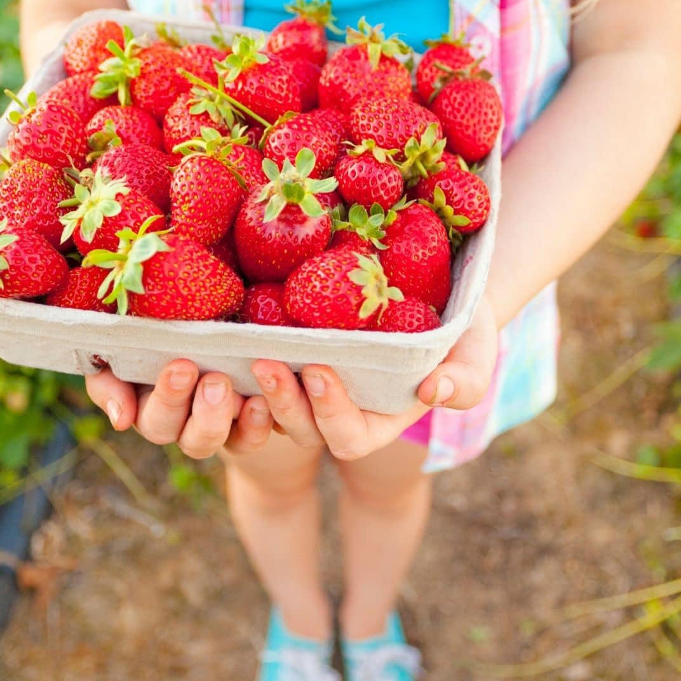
Operator: What distance separates the large strawberry at 166,277 from the camera?
Robot: Roughly 14.9 inches
Operator: What does the large strawberry at 166,277 measure lengthwise?
Robot: Roughly 1.9 inches
